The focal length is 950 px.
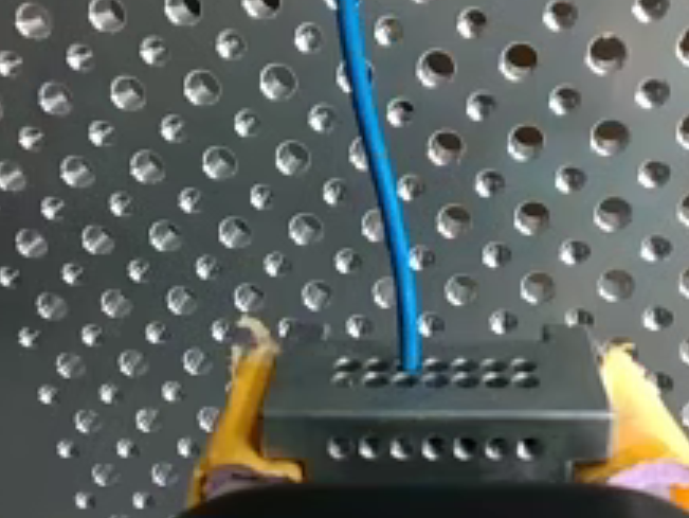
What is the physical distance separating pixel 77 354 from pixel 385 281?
9.8 centimetres

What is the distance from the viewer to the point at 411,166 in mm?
241

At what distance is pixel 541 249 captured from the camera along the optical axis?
24.3cm

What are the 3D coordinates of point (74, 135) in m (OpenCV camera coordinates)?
(-0.071, -0.033, 0.259)

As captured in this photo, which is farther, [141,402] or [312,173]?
[141,402]

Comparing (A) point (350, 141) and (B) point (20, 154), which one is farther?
(B) point (20, 154)

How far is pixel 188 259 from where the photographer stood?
0.268 m

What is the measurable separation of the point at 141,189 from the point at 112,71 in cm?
3.2

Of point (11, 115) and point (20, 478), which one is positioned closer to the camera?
point (11, 115)

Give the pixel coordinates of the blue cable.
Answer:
(376, 135)

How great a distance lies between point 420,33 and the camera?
226mm

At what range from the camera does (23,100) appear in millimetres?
257

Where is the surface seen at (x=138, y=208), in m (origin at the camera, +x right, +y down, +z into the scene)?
(-0.056, -0.014, 0.264)

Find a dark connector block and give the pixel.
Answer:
(436, 389)

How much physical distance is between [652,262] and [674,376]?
35 millimetres

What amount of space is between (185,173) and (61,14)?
49 millimetres

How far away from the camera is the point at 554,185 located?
0.235m

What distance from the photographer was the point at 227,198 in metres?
0.257

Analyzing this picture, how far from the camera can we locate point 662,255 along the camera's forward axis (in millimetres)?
237
